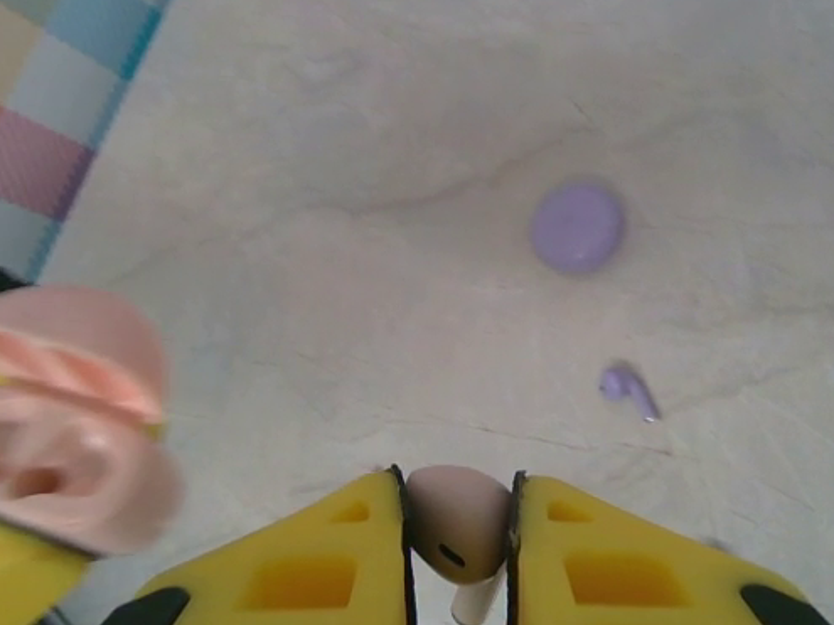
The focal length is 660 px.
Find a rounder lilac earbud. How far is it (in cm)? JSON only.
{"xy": [577, 226], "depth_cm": 34.8}
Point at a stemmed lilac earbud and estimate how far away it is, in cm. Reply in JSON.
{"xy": [630, 389], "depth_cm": 32.1}
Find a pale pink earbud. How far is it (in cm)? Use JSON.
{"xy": [459, 531], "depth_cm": 8.5}
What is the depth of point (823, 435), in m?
0.28
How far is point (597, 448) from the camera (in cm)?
32.5
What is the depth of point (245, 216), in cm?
52.2
